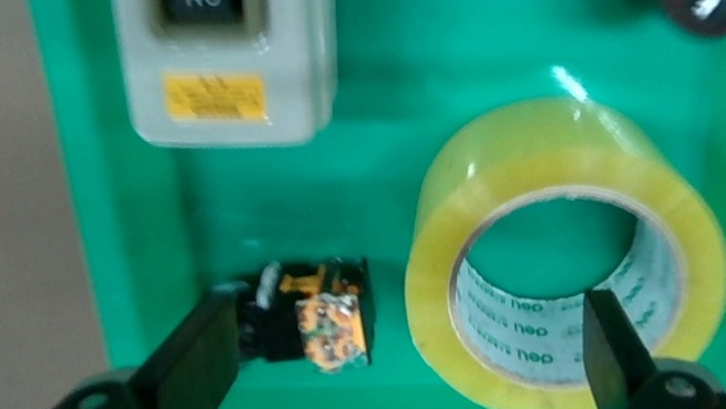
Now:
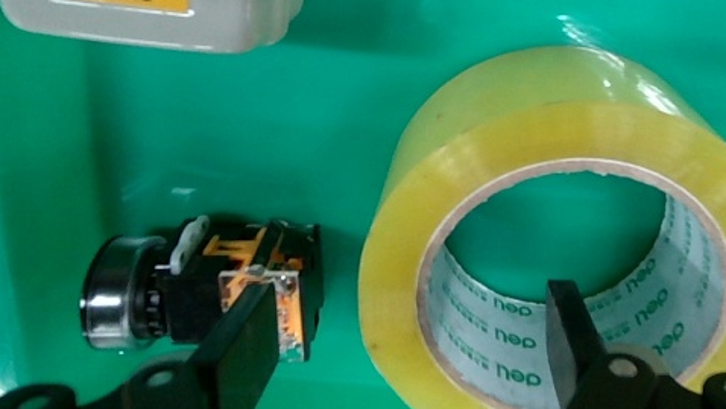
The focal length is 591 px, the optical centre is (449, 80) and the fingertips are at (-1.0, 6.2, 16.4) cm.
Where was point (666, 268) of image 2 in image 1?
[641, 260]
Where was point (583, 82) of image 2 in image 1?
[552, 129]
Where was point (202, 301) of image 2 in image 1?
[285, 327]
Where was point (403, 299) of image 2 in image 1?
[439, 307]
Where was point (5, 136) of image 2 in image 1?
[127, 219]
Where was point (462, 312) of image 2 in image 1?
[486, 313]
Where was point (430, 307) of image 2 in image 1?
[461, 311]
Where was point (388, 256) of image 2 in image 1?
[425, 276]
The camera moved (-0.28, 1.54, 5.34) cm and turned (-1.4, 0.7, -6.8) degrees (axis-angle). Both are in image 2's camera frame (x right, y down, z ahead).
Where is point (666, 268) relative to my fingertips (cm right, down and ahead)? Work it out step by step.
In image 1: (641, 260)
Lens distortion: small
With the camera's turn undone = (641, 260) rotated by (1.4, -0.7, 6.8) degrees = (610, 264)
Shift in x = 610 - 666 = -56 px
Pixels from centre = 610 - 449 = 161 px
Depth = (focal length × move right - pixels from centre × move ahead) / shift = (591 × (-0.28) - 161 × 5.34) / (-56) = (-165.48 - 859.74) / (-56) = -1025.22 / (-56) = 18.3 cm
Right of the camera = (x - centre x) × depth / focal length = (666 - 449) × 18.3 / 591 = 6.7 cm
Down from the camera = (y - centre y) × depth / focal length = (268 - 80) × 18.3 / 591 = 5.8 cm
From the fingertips = (right, down, depth) - fingertips = (6.7, 5.8, 18.3) - (-1.0, 6.2, 16.4) = (7.7, -0.4, 1.9) cm
Between the fingers? no
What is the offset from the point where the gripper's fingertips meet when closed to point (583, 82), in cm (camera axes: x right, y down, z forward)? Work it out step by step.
In image 1: (552, 129)
Lens distortion: small
With the camera's turn undone = (552, 129) rotated by (1.4, -0.7, 6.8) degrees = (539, 126)
Shift in x = 539 - 583 = -44 px
Pixels from centre = 539 - 449 = 90 px
Depth = (focal length × move right - pixels from centre × move ahead) / shift = (591 × (-0.28) - 90 × 5.34) / (-44) = (-165.48 - 480.6) / (-44) = -646.08 / (-44) = 14.7 cm
Right of the camera = (x - centre x) × depth / focal length = (583 - 449) × 14.7 / 591 = 3.3 cm
Down from the camera = (y - centre y) × depth / focal length = (82 - 80) × 14.7 / 591 = 0.0 cm
From the fingertips = (right, down, depth) - fingertips = (3.3, 0.0, 14.7) - (-1.0, 6.2, 16.4) = (4.3, -6.2, -1.7) cm
Between the fingers? no
